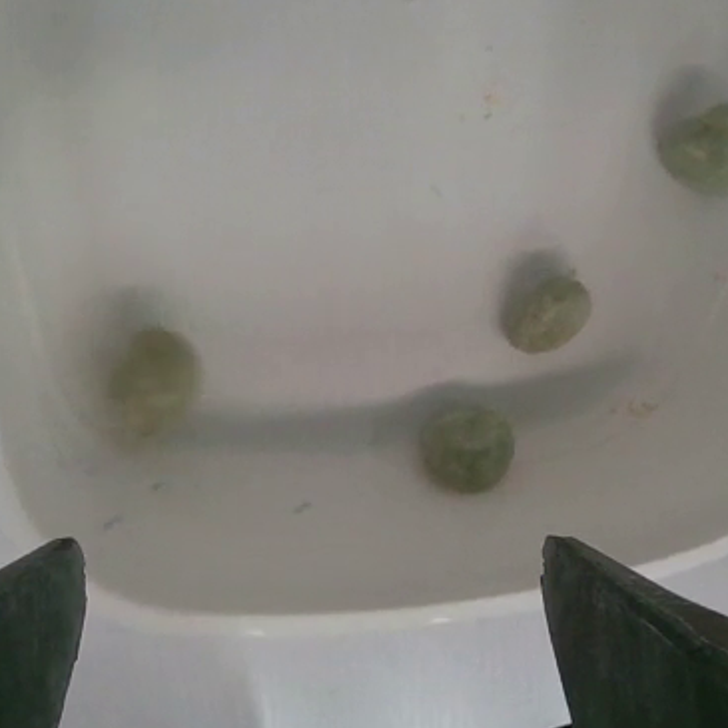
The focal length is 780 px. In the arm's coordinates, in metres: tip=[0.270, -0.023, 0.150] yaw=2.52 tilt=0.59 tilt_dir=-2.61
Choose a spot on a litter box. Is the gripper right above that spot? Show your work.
Litter box: at (310, 174)
Going straight down, the gripper lands at: (213, 390)
Offset right in the picture ≈ 0.036 m
Offset up in the picture ≈ 0.071 m
Picture right, in the arm's axes = (cos(yaw), sin(yaw)) = (cos(2.52), sin(2.52)) = (-0.813, 0.582)
Picture up, in the arm's axes = (-sin(yaw), cos(yaw)) = (-0.582, -0.813)
Move = offset right * picture right + offset up * picture up = 0.036 * (-0.813, 0.582) + 0.071 * (-0.582, -0.813) = (-0.071, -0.037) m
Target = tip + move = (0.270, -0.023) + (-0.071, -0.037) = (0.199, -0.060) m
Length of the move = sqrt((-0.071)^2 + (-0.037)^2) = 0.080 m
Lined up (within 0.02 m)? 0.080 >= 0.02, so no
